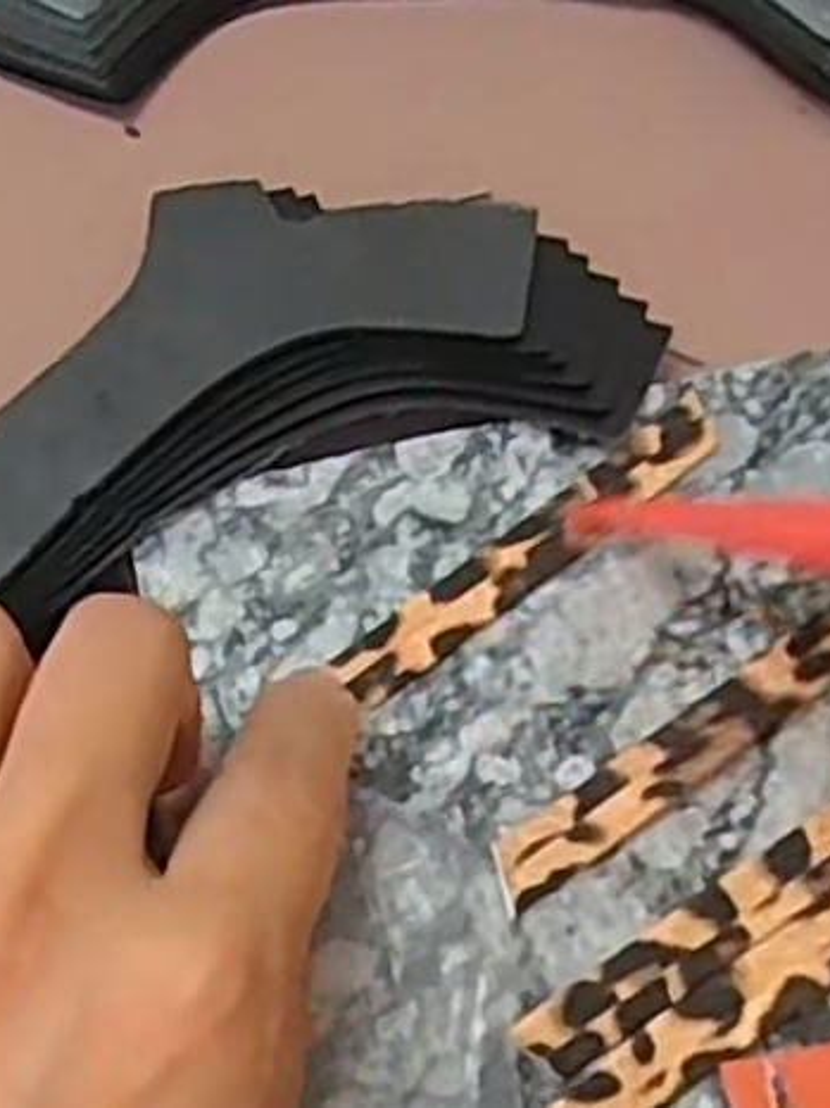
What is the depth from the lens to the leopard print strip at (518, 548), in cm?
25.9
